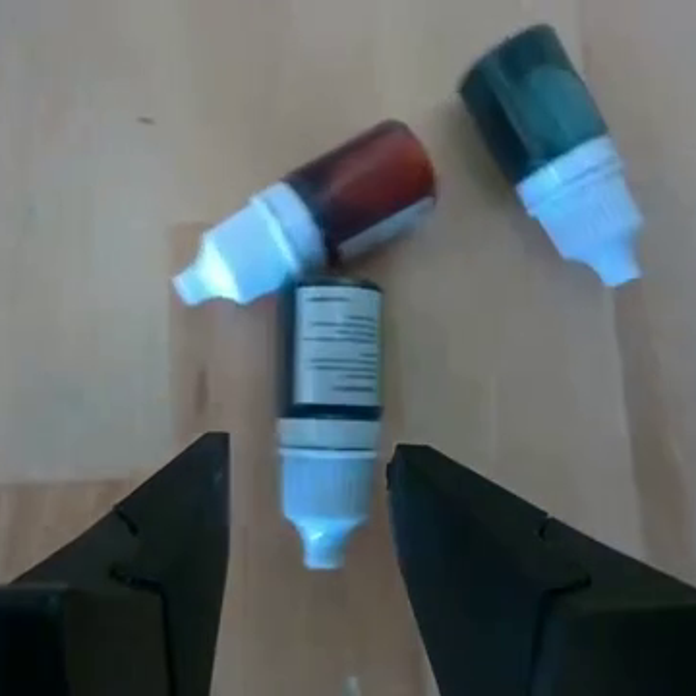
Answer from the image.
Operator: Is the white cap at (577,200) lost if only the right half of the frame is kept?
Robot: no
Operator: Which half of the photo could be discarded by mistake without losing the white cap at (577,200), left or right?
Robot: left
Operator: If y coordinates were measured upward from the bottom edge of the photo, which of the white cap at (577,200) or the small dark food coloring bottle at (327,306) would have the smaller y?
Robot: the small dark food coloring bottle
